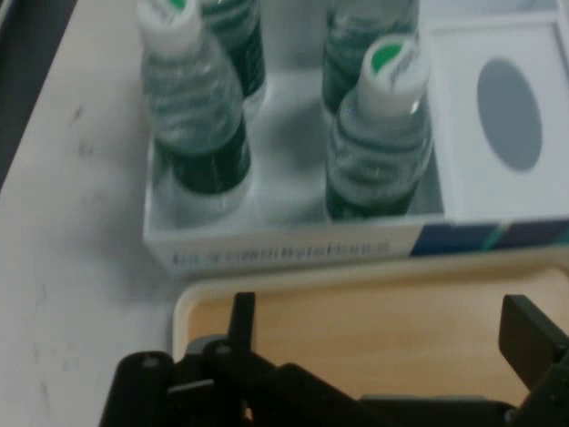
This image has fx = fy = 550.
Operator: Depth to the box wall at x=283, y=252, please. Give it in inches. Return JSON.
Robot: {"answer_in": 15.1}
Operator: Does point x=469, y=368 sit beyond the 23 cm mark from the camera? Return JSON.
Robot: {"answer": true}
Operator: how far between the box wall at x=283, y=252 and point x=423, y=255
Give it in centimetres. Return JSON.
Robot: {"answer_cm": 10.4}
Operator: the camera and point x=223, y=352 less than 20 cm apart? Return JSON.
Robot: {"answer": true}
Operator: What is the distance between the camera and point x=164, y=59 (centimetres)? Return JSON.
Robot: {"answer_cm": 28.9}
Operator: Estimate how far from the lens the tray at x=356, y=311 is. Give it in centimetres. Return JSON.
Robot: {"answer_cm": 39.9}
